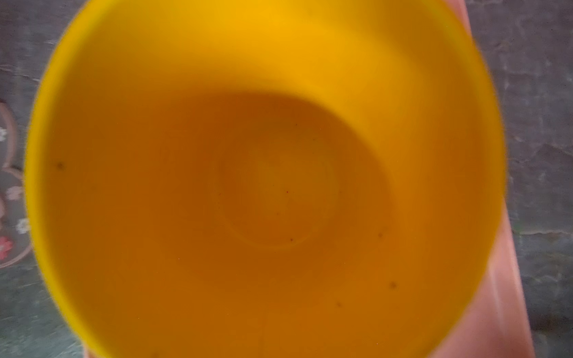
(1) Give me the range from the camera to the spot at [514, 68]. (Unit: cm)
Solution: 17.0 cm
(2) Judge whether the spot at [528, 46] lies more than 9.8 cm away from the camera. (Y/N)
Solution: Y
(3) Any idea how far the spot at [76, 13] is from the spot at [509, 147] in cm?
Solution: 32.7 cm
